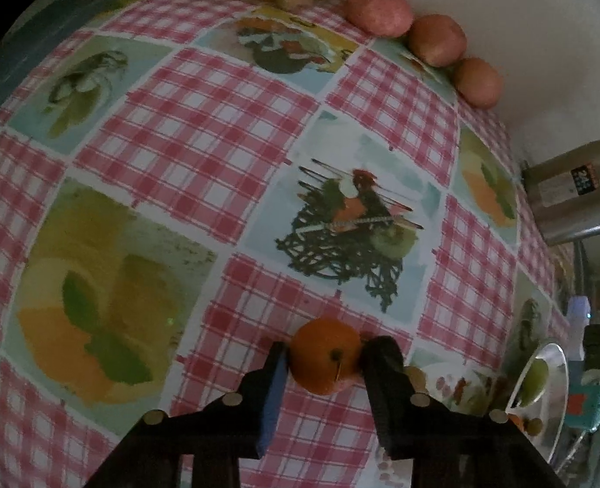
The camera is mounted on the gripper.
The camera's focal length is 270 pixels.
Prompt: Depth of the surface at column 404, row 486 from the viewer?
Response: 4.9 in.

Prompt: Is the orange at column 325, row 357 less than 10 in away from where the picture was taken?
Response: Yes.

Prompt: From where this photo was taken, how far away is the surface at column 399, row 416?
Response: 2.5 in.

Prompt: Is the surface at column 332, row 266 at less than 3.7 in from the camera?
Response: No.

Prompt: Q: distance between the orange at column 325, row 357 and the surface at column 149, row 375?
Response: 3.4 in.

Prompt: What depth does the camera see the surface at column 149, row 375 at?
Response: 4.1 in.

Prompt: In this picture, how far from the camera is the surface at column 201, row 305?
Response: 4.8 in.

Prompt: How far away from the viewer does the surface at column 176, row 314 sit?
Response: 4.6 in.

